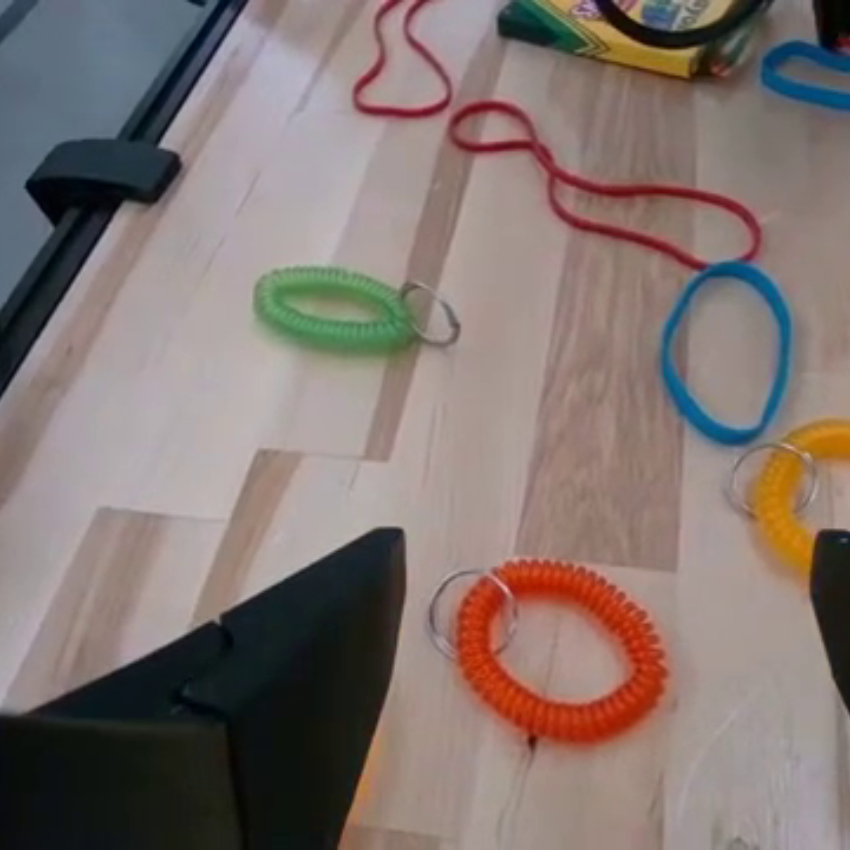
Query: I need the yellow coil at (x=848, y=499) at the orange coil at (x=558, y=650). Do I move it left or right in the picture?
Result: left
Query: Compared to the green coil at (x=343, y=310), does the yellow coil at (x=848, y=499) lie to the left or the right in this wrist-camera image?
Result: right
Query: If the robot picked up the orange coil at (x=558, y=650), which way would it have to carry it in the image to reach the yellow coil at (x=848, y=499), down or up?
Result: up
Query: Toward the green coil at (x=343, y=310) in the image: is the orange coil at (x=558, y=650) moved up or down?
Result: up
